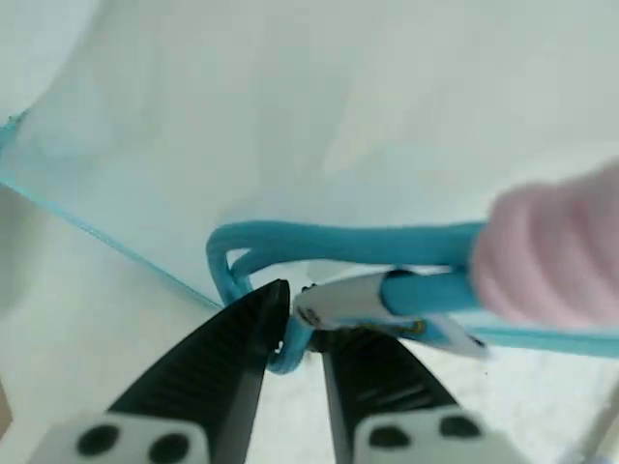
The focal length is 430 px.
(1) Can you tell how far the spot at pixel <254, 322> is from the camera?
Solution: I'd say 114 mm.
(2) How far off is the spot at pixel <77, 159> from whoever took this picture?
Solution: Approximately 211 mm.
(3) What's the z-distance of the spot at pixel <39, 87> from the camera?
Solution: About 220 mm from the camera.
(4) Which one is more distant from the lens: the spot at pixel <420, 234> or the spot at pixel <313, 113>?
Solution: The spot at pixel <313, 113> sits farther back.
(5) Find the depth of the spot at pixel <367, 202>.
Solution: That's 236 mm.
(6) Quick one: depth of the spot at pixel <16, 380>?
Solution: That's 175 mm.
